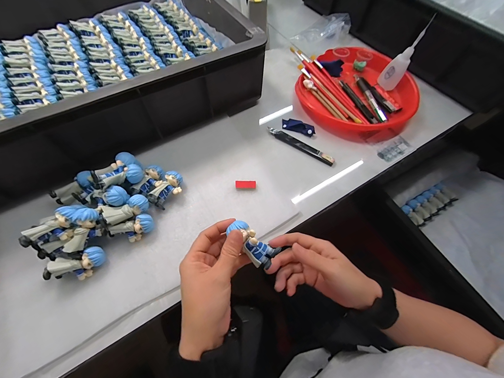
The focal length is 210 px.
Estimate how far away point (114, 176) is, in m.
0.297
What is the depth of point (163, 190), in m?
0.324
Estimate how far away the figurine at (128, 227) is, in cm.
30.7
